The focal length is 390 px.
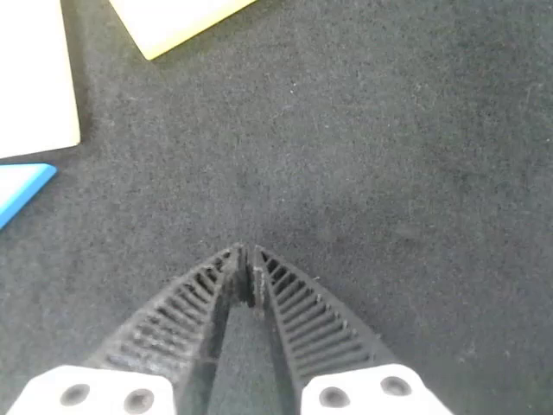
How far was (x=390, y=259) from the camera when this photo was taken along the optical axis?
135 millimetres

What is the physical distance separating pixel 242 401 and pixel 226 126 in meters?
0.094

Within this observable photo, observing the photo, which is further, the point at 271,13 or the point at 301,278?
the point at 271,13

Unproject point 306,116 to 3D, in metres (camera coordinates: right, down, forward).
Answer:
(0.012, -0.031, 0.141)

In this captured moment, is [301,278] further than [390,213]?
No

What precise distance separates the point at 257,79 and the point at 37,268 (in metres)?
0.101

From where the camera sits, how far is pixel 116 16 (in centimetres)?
14.1

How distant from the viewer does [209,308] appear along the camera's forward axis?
0.098 m

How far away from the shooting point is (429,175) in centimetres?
14.1

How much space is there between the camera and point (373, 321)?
13.3cm

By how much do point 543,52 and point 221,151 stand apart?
0.124m

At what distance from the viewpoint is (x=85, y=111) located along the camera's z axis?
0.456 feet

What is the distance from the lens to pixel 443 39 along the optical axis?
14.3 cm

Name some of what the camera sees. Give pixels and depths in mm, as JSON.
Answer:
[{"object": "yellow triangle", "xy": [173, 22], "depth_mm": 140}]

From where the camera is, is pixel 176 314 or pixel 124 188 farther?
pixel 124 188

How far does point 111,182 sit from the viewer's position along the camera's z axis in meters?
0.138

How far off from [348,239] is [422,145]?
43mm

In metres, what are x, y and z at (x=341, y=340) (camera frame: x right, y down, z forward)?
(0.016, 0.032, 0.089)
